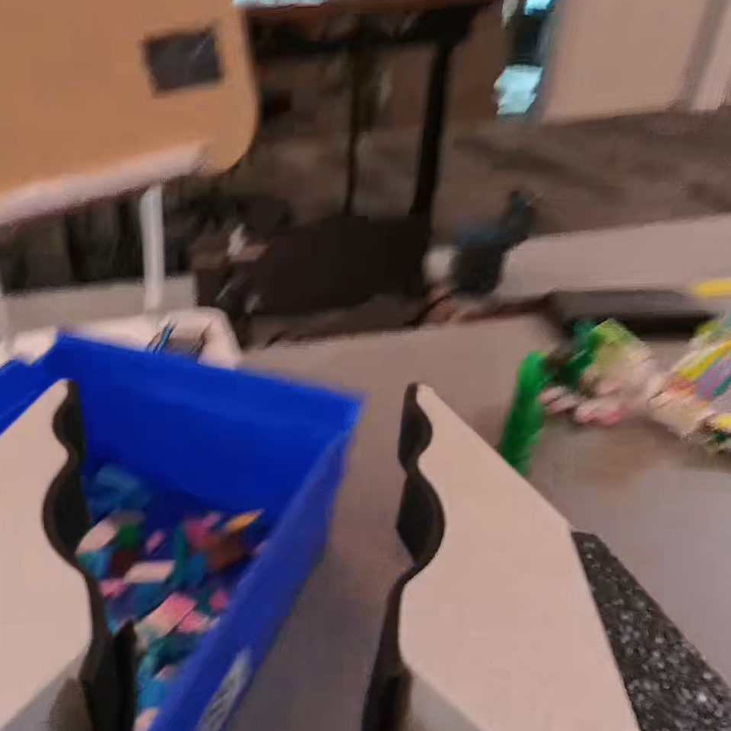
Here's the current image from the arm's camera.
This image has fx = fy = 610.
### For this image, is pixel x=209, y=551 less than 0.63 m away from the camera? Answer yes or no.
yes

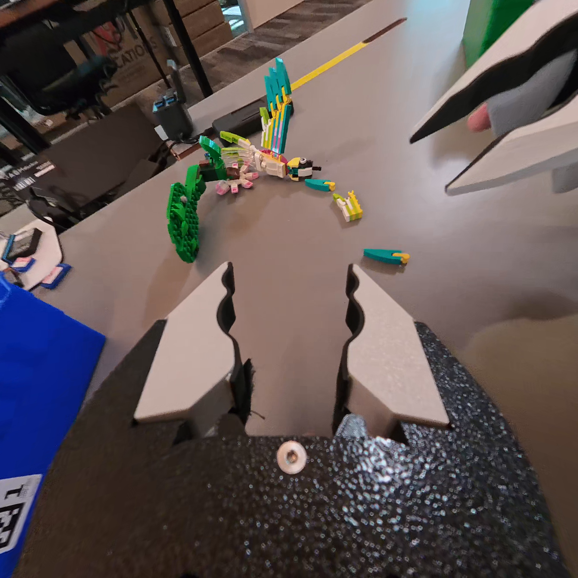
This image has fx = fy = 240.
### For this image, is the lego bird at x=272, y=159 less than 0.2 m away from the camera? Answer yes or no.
no

